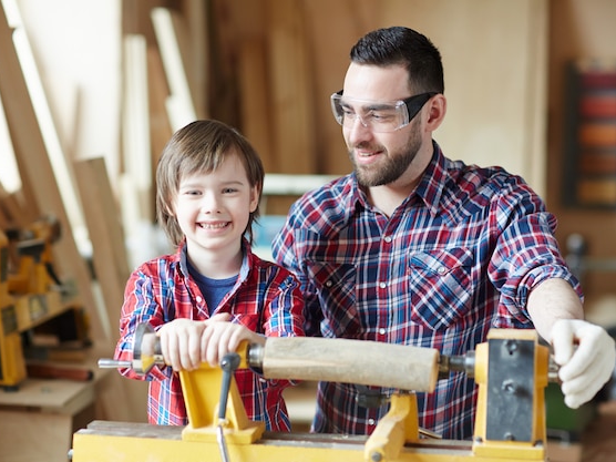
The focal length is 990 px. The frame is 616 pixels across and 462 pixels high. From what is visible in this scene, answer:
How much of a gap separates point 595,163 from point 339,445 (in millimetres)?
4655

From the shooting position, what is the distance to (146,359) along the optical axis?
1556 mm

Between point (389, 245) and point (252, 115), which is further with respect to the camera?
point (252, 115)

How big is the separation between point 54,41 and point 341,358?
3064mm

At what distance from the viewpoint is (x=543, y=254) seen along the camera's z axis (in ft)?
6.64

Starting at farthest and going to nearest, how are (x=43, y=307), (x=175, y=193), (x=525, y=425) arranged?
(x=43, y=307) > (x=175, y=193) > (x=525, y=425)

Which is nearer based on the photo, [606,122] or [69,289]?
[69,289]

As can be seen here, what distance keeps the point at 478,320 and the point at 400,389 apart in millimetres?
704

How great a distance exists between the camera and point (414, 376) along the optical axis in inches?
58.7

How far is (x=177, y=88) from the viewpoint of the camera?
15.9 ft

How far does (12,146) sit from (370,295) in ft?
6.05

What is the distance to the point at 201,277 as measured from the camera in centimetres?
198

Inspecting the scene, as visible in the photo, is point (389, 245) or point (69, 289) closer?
point (389, 245)

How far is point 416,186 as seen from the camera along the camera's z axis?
223 cm

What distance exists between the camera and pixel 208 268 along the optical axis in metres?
1.98

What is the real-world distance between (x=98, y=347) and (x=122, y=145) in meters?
1.33

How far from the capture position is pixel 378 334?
87.8 inches

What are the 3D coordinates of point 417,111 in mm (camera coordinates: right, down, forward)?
(236, -259, 2153)

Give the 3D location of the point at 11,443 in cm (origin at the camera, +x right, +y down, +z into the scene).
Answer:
(-84, 61, 282)

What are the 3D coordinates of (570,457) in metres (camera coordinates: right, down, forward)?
(0.97, 0.83, 3.67)

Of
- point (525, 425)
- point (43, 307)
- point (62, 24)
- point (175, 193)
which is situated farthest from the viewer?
point (62, 24)

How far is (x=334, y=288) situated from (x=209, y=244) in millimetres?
439

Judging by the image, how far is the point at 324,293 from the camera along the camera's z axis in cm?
226
